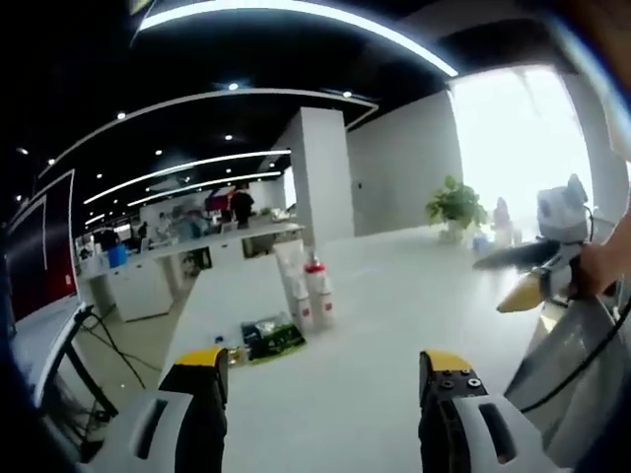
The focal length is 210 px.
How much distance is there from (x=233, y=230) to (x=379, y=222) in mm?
2652

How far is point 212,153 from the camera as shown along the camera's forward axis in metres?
3.764

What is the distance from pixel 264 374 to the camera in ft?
0.972

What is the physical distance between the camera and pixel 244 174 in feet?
17.236

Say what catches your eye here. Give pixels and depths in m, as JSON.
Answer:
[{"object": "white table", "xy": [394, 296], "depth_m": 0.524}, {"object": "bottles", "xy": [305, 310], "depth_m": 0.393}, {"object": "potted plant", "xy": [455, 209], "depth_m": 0.952}]

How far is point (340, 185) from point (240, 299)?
8.285 feet

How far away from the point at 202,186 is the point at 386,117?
4830 millimetres

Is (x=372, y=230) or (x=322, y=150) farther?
(x=372, y=230)

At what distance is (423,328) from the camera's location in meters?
0.369

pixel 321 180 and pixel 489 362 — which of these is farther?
pixel 321 180

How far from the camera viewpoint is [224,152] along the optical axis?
392.4cm

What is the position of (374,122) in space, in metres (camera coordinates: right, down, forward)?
(0.801, -2.212, 2.861)

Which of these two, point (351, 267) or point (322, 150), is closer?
point (351, 267)

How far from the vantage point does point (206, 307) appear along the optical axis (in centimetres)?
55.4

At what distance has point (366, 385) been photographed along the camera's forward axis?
25.9cm

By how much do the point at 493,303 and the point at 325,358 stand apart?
1.395ft

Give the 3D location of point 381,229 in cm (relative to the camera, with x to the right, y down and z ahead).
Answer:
(90.6, -45.1, 330.8)

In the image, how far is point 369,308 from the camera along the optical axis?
481 millimetres
